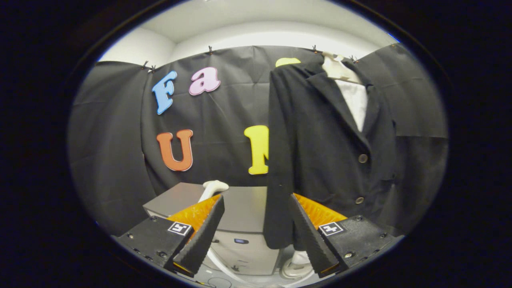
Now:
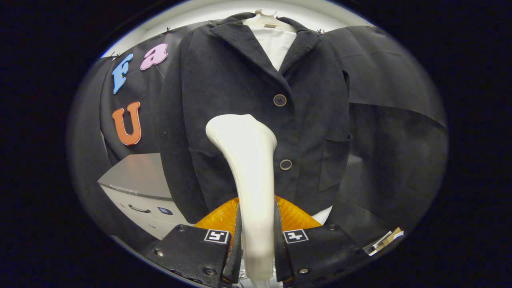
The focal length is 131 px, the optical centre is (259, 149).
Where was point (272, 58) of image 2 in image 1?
[357, 121]
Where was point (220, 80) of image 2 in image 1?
[330, 142]
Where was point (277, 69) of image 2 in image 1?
[361, 131]
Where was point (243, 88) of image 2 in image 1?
[344, 150]
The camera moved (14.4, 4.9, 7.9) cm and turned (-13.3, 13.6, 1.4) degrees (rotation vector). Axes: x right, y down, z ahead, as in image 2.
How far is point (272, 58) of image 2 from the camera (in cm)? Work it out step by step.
Same point in image 1: (357, 121)
Lens distortion: too large to triangulate
Estimated depth: about 18.3 cm
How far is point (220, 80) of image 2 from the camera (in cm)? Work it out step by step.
Same point in image 1: (330, 142)
Lens distortion: too large to triangulate
Estimated depth: about 17.3 cm
